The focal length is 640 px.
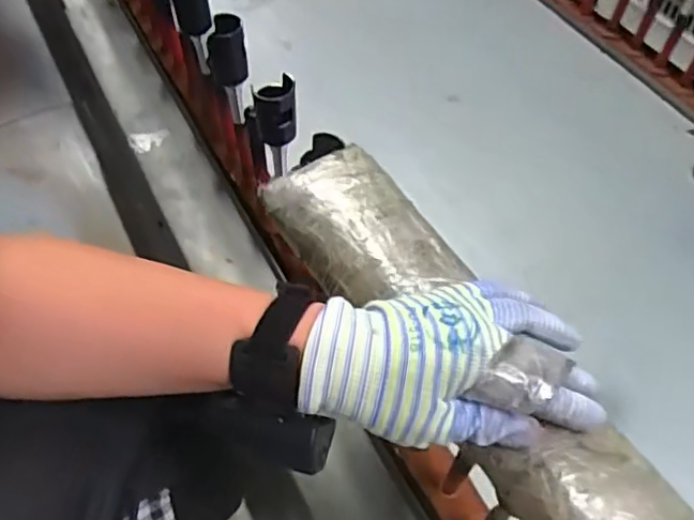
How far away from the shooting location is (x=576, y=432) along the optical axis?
1.140 feet

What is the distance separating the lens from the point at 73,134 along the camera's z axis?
1249 millimetres

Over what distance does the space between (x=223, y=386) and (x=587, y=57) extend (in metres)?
0.946

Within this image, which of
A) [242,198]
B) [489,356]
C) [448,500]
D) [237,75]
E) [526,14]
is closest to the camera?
[489,356]

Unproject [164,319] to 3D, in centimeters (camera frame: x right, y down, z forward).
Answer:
(-10.0, 3.3, 35.0)

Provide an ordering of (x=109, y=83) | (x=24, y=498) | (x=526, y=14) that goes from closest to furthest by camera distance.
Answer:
(x=24, y=498) < (x=109, y=83) < (x=526, y=14)

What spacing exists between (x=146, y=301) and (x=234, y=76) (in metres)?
0.433

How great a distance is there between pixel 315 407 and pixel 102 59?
914 millimetres

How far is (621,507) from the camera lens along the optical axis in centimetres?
32.4

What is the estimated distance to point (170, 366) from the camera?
1.127 feet

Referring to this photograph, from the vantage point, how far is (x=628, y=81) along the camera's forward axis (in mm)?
1021

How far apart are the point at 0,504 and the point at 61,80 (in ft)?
3.687

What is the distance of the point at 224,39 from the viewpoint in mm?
684

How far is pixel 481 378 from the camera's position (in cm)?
32.1

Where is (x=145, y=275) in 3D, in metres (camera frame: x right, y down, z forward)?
(-0.114, 0.009, 0.360)

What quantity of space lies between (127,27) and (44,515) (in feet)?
3.050

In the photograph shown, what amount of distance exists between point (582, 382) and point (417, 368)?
108mm

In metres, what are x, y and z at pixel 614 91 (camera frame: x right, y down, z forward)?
(0.426, -0.269, 1.016)

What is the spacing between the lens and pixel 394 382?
1.055ft

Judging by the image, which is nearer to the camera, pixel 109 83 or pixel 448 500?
pixel 448 500

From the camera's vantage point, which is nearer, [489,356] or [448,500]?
[489,356]

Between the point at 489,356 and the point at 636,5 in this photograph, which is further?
the point at 636,5

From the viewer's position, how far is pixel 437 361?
1.036 ft
